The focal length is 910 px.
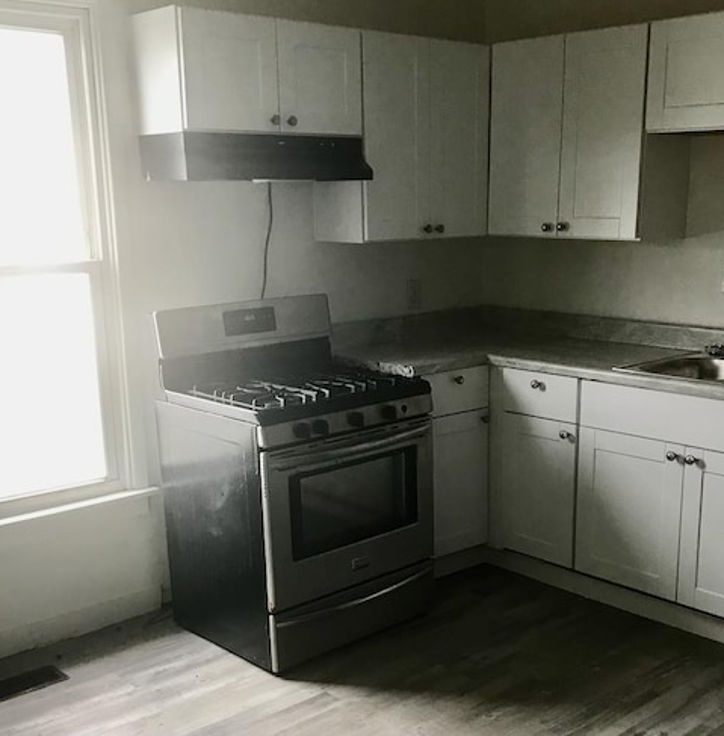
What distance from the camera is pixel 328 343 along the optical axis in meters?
3.63

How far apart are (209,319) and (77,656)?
4.03 ft

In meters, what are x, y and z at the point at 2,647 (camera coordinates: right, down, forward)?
(-1.20, 0.94, 3.12)

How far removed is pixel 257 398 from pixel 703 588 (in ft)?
5.26

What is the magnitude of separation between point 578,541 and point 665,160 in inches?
57.4

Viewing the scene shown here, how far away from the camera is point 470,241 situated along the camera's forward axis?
169 inches

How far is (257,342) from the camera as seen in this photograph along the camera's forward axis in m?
3.44

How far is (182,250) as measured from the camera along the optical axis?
3352mm

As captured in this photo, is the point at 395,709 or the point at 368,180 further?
the point at 368,180

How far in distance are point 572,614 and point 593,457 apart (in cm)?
58

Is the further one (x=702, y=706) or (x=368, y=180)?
(x=368, y=180)

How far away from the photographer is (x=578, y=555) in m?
3.37

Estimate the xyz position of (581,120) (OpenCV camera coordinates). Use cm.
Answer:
(84, -95, 345)

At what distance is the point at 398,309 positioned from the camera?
4.03 metres

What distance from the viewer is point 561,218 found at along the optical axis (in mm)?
3572

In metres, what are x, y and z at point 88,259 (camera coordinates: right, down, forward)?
(-0.94, -0.38, 3.18)

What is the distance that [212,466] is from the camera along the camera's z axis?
3.01 meters

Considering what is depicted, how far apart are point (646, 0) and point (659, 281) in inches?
44.1

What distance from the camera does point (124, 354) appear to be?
327 cm

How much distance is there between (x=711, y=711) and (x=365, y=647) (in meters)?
1.11

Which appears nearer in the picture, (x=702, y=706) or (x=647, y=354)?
(x=702, y=706)
